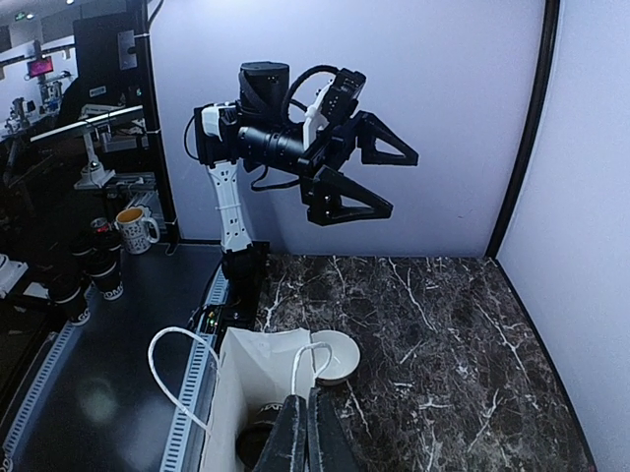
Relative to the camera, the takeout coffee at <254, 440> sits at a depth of 0.411 metres.
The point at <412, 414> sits 0.563 metres from the camera.
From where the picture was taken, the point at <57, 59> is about 2.698 metres away.
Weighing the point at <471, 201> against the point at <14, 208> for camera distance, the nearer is the point at <471, 201>.
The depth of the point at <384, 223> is 0.962 metres.
